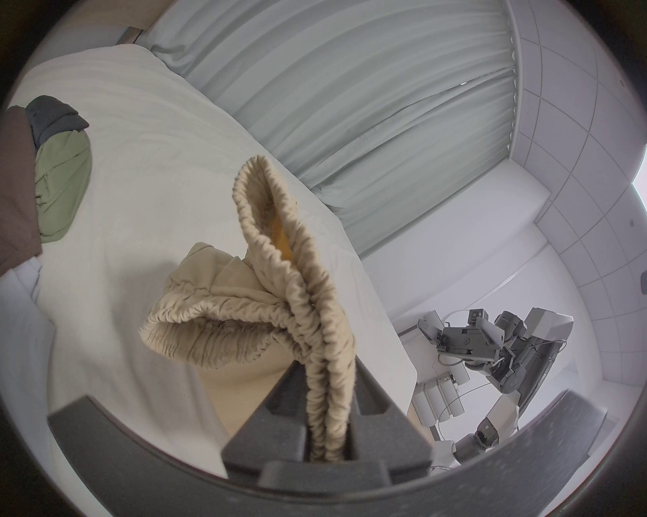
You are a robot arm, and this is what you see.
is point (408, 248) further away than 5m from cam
no

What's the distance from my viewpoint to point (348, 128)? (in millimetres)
1009mm

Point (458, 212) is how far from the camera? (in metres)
1.762m

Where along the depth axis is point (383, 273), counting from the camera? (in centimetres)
209.4cm

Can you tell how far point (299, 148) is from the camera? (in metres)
1.048m

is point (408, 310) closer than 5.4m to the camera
yes

